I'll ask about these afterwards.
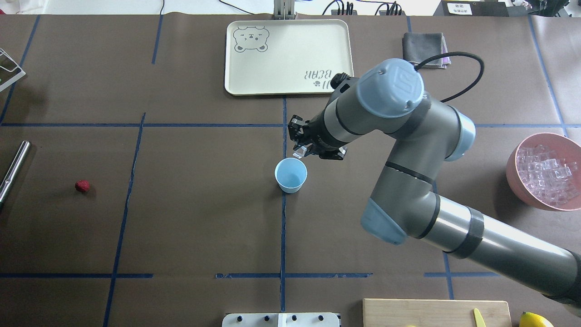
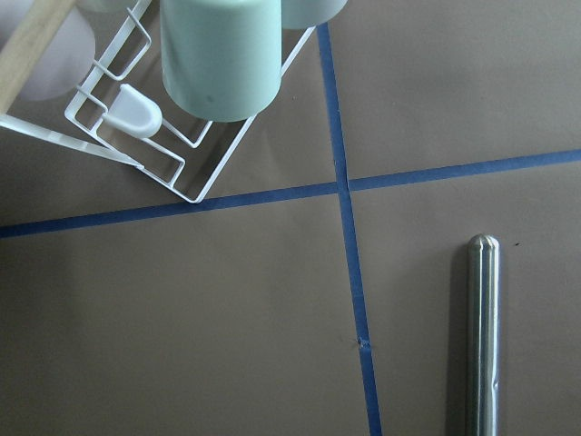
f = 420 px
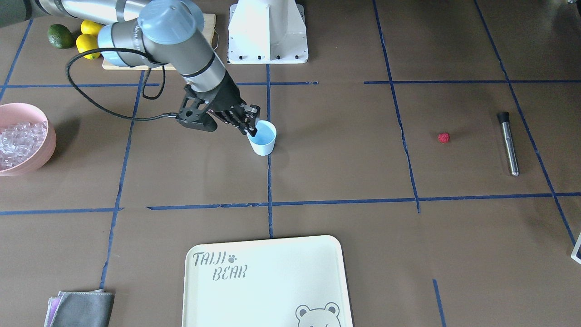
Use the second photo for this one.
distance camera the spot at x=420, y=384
35.3 cm
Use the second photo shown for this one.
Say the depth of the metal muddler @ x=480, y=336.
34.0 cm
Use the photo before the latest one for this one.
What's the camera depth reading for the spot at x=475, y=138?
34.8 cm
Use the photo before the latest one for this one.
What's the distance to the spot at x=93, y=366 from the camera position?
35.9 cm
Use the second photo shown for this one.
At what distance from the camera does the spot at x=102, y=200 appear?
35.6 cm
